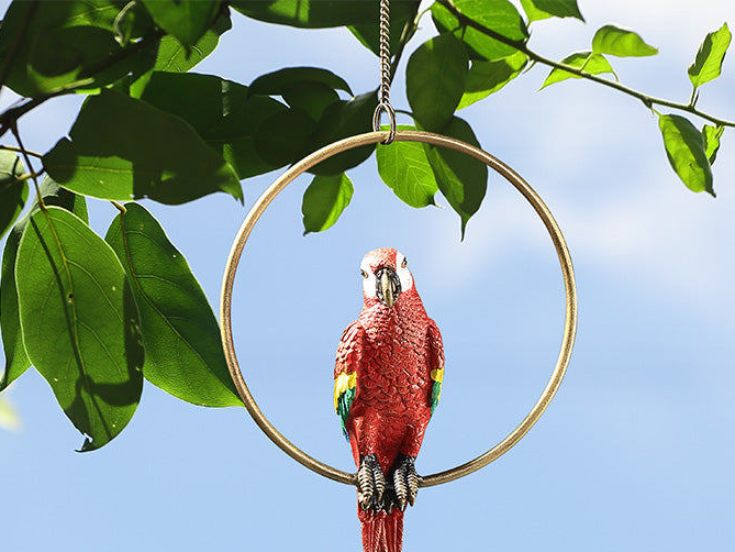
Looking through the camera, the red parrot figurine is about 103.2 cm away.
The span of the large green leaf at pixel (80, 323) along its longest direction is 15.4 cm.
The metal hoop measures 23.4 cm across.
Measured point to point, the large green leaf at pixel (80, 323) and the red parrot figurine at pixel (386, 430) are 21.6 cm apart.
